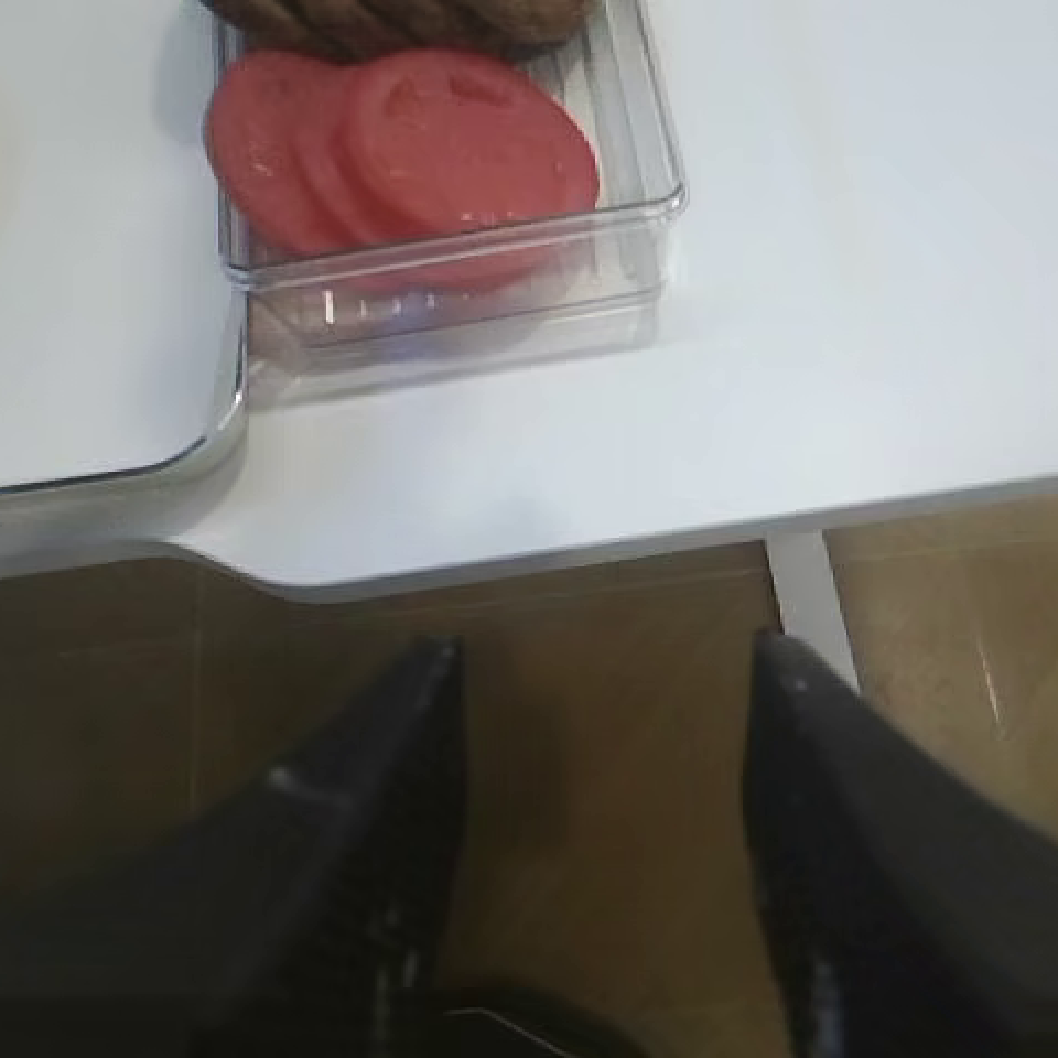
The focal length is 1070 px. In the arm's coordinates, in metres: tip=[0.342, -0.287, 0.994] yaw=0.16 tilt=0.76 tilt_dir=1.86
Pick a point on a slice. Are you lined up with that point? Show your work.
Slice: pixel (261, 100)
Spot straight below the gripper: (721, 908)
Gap right in the picture ≈ -0.116 m
Gap up in the picture ≈ 0.214 m
Picture right, in the arm's axes = (cos(yaw), sin(yaw)) = (cos(0.16), sin(0.16)) = (0.987, 0.159)
Picture up, in the arm's axes = (-sin(yaw), cos(yaw)) = (-0.159, 0.987)
Move = gap right * picture right + gap up * picture up = -0.116 * (0.987, 0.159) + 0.214 * (-0.159, 0.987) = (-0.149, 0.193) m
Target = tip + move = (0.342, -0.287) + (-0.149, 0.193) = (0.193, -0.094) m
Length of the move = sqrt((-0.149)^2 + 0.193^2) = 0.244 m
Lined up (within 0.02 m)? 0.244 >= 0.02, so no
